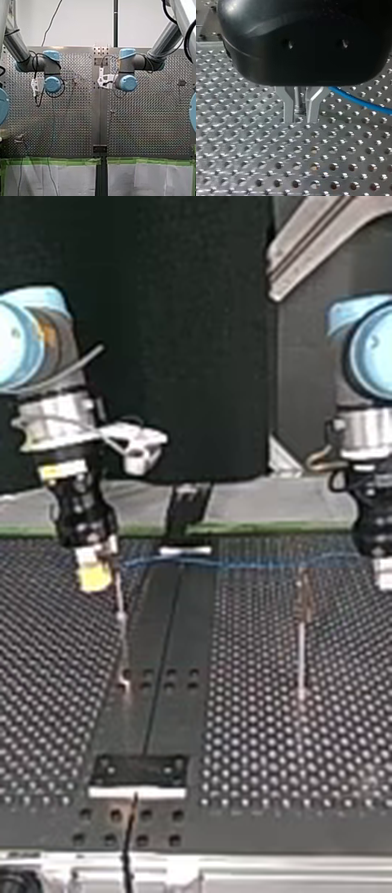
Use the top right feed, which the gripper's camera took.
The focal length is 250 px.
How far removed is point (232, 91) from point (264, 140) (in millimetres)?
95

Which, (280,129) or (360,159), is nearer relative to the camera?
(360,159)

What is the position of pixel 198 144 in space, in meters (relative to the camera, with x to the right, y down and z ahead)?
(-0.119, 0.058, 0.301)

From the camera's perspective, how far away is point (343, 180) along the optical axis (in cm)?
26.3

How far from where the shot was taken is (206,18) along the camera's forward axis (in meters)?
0.451

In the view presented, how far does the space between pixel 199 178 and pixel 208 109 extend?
95mm

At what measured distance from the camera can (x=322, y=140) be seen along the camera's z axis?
29.5 centimetres

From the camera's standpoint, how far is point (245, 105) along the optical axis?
332 mm

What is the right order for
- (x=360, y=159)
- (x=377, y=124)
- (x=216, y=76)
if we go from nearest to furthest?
(x=360, y=159)
(x=377, y=124)
(x=216, y=76)

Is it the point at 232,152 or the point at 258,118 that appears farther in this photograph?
the point at 258,118

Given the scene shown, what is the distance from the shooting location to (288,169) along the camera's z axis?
0.902 ft

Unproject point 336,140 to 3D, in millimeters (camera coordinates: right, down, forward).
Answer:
(50, 50, 292)

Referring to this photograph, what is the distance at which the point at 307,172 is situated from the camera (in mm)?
272

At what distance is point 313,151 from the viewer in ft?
0.957

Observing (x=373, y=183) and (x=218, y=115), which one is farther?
(x=218, y=115)

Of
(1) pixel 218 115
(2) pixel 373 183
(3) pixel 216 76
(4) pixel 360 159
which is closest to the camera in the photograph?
(2) pixel 373 183

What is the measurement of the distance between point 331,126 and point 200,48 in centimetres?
25.6

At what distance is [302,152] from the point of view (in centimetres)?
28.6

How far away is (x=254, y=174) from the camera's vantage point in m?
0.275

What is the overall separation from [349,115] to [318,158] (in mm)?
68

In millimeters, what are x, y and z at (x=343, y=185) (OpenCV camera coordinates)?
(52, 91, 261)

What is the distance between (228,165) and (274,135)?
2.57 inches
